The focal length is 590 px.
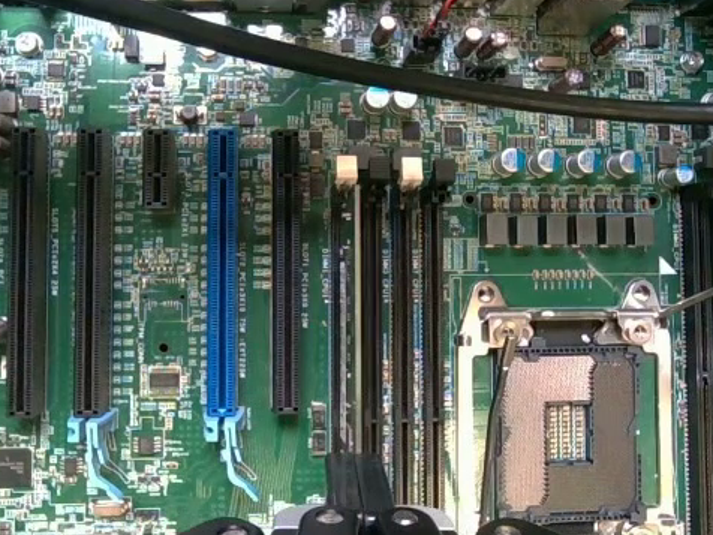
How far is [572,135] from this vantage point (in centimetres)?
21.2

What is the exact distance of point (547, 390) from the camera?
0.680 feet

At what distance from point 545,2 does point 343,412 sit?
6.05 inches

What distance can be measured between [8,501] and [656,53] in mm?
269

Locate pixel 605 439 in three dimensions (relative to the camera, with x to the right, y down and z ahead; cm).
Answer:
(8.5, 5.9, 21.0)

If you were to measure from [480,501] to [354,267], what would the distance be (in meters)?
0.09

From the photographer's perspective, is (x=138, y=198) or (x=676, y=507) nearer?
(x=138, y=198)

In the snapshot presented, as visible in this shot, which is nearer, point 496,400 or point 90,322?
point 90,322

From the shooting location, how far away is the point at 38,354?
0.590 ft

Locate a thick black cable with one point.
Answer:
(271,48)

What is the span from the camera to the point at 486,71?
0.668 feet

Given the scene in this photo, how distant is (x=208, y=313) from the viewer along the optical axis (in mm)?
184

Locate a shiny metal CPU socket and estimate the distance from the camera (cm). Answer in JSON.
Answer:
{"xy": [572, 411], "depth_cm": 20.8}

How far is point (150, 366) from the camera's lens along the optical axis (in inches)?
7.42

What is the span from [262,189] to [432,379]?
0.279 feet

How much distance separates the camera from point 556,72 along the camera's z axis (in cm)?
21.1

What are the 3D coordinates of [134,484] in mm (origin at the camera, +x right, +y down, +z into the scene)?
(-72, 70, 187)

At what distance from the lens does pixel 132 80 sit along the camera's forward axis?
18.9 centimetres
